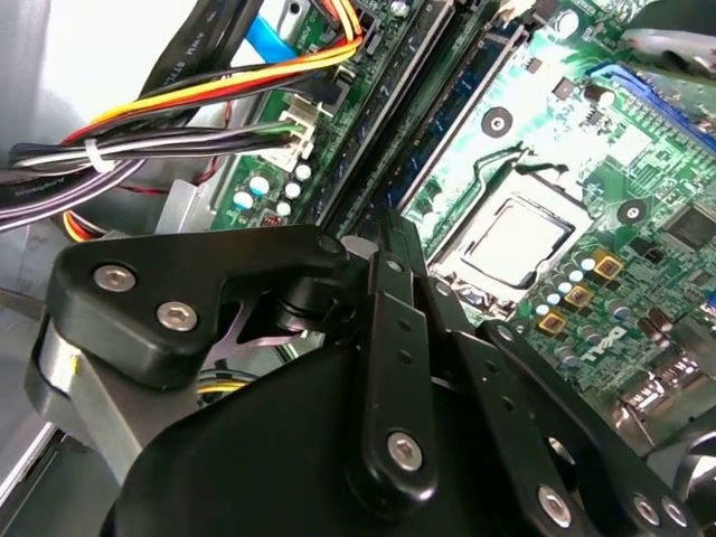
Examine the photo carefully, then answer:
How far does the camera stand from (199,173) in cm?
19.1

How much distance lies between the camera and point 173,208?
7.62 inches

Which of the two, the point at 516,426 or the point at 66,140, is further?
the point at 66,140

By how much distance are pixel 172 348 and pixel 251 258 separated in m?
0.033

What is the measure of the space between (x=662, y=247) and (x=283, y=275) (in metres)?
0.182

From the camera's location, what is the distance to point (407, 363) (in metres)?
0.086

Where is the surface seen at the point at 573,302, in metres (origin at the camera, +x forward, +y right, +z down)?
(0.205, 0.101, 0.017)

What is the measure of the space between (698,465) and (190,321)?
0.215 meters

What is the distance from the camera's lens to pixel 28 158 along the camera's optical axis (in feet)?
0.385

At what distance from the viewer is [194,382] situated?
3.04 inches

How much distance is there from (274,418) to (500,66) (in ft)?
0.455

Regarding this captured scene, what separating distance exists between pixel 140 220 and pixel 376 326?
158mm

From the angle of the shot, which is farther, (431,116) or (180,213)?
(180,213)

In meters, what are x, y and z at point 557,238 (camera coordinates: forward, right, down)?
(0.190, 0.087, -0.011)

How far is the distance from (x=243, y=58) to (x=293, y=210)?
0.193 ft

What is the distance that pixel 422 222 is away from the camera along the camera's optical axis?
190 mm

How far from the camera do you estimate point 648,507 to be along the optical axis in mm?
82

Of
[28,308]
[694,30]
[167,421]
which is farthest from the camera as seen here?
[28,308]

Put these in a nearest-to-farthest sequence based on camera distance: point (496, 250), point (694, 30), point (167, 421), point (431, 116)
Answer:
point (167, 421) → point (694, 30) → point (431, 116) → point (496, 250)

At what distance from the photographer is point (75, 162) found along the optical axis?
0.118 metres

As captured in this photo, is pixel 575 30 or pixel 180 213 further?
pixel 180 213

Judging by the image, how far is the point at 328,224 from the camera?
0.186m

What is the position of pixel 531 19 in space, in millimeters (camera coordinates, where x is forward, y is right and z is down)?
(136, 54, -76)
